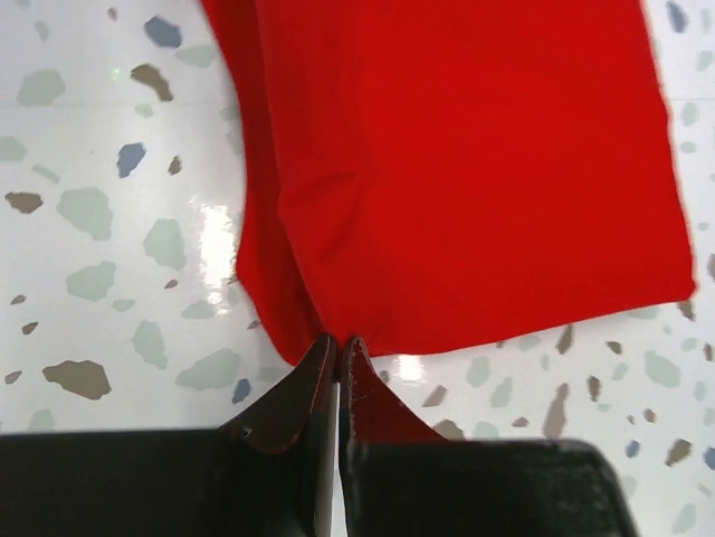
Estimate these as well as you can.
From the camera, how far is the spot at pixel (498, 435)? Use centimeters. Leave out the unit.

21.5

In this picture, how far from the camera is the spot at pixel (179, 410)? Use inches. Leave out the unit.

7.1

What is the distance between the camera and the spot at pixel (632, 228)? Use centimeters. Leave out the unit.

22.6

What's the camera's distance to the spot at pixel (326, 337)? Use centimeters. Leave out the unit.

14.0

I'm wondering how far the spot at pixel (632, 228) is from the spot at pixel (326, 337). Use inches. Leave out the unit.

7.1

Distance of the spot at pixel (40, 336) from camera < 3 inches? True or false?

False.

